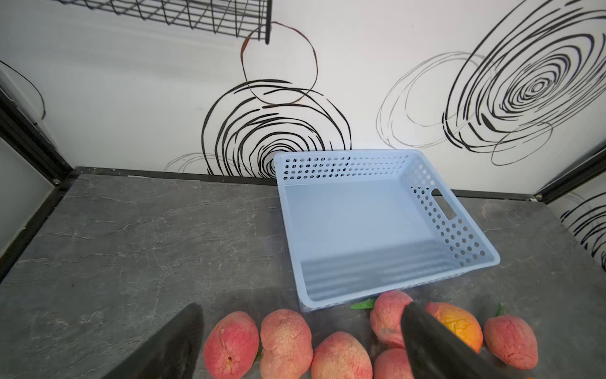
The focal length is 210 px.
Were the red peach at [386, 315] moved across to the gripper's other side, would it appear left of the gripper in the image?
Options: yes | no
yes
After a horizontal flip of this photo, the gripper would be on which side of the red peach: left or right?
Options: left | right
right
